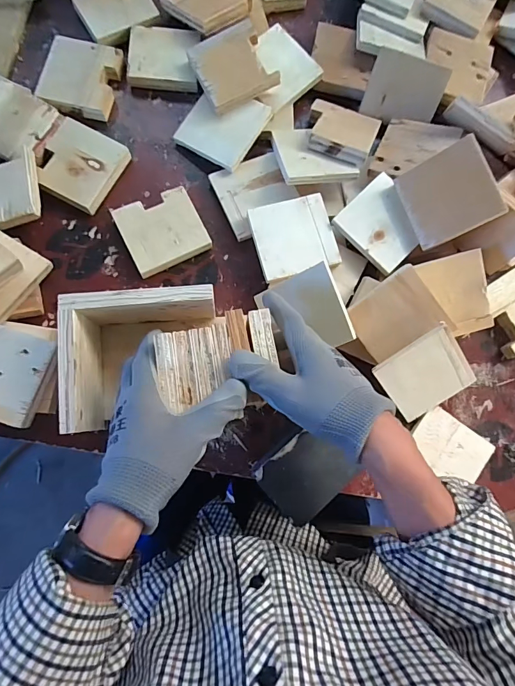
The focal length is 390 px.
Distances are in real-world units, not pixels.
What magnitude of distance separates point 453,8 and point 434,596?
26.58 inches

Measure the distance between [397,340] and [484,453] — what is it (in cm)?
17.7

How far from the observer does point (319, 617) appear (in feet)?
0.948

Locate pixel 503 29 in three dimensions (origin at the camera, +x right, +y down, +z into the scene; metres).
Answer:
(0.332, -0.423, 0.528)

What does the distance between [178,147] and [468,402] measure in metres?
0.478

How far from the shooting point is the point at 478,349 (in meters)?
0.488

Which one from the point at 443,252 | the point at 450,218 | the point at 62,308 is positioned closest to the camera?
the point at 62,308

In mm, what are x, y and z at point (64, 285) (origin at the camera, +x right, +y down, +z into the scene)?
(-226, -68, 460)

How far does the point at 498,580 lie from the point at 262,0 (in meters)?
0.688

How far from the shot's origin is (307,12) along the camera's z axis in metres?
0.540

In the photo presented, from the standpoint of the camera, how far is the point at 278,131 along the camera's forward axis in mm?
484

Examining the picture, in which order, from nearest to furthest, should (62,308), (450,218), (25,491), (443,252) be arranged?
1. (62,308)
2. (450,218)
3. (443,252)
4. (25,491)

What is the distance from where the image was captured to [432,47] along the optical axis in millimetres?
509

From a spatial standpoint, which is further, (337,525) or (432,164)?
(337,525)

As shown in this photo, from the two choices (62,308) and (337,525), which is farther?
(337,525)

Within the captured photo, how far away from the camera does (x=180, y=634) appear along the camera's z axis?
309mm

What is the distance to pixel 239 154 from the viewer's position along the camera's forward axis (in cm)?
47.4

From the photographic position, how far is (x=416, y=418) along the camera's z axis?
1.495ft

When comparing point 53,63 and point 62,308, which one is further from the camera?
point 53,63

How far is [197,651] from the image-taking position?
290 millimetres

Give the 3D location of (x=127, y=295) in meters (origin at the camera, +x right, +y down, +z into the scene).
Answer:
(-0.123, -0.045, 0.370)

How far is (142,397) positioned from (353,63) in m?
0.500

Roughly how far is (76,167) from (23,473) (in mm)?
827
